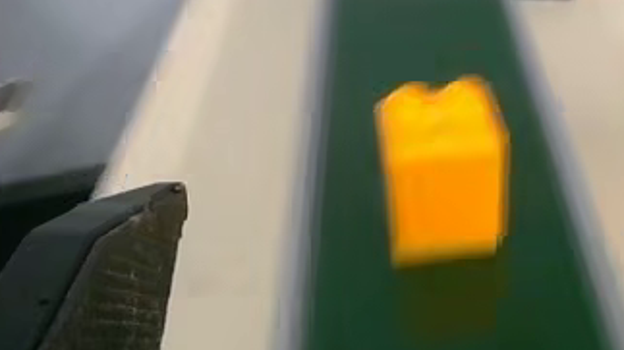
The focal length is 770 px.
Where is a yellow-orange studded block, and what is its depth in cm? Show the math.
Pixel: (443, 138)
Opposite edges: (438, 90), (456, 255)
Size in the image = sqrt((456 - 438)^2 + (255 - 90)^2) = 166 px
Actual size: about 4.5 cm
Depth = focal length * actual size / size in the image = 770 * 4.5 / 166 = 20.9 cm
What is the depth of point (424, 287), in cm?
19.8
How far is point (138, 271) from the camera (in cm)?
8.7
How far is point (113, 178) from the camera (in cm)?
39.6
